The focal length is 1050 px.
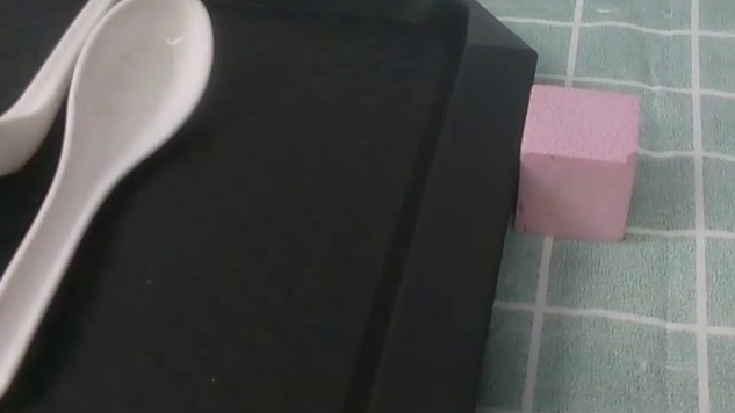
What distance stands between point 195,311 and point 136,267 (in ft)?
0.086

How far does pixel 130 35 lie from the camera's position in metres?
0.362

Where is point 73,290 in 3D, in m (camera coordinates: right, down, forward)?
(-0.084, 0.024, 0.309)

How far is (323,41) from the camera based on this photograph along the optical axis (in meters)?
0.397

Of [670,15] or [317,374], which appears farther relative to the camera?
[670,15]

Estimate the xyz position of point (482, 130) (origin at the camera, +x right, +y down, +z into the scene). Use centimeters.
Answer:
(3.5, -2.3, 31.5)

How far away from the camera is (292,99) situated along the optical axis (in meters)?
0.371

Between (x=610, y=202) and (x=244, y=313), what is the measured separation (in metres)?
0.111

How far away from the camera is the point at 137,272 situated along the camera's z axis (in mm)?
313

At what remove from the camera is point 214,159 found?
34.8 cm

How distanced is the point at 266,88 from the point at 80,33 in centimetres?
6.7

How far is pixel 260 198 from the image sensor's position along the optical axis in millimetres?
333

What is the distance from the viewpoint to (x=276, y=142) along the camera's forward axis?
35.4cm

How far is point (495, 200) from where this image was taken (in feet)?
0.957

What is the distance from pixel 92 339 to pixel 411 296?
0.092 meters

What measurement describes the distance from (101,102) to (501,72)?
12.9cm

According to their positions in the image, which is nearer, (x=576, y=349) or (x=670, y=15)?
(x=576, y=349)

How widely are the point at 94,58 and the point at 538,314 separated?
16.7 centimetres

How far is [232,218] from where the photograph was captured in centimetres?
32.7

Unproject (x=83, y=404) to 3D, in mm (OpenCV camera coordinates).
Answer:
(-74, 52, 279)
